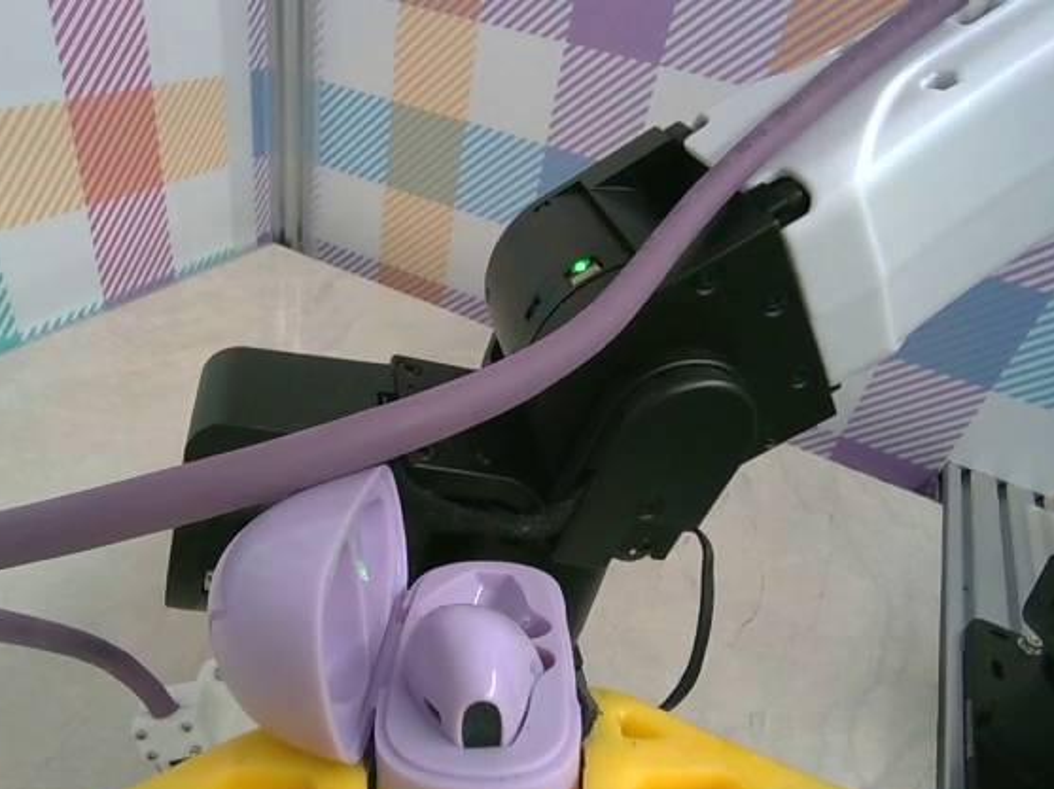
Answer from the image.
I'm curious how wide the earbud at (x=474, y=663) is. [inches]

0.5 in

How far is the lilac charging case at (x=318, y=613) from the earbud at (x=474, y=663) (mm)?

15 mm

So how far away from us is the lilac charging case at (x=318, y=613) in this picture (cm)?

6.7 cm

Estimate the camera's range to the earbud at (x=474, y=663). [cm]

7.0 cm

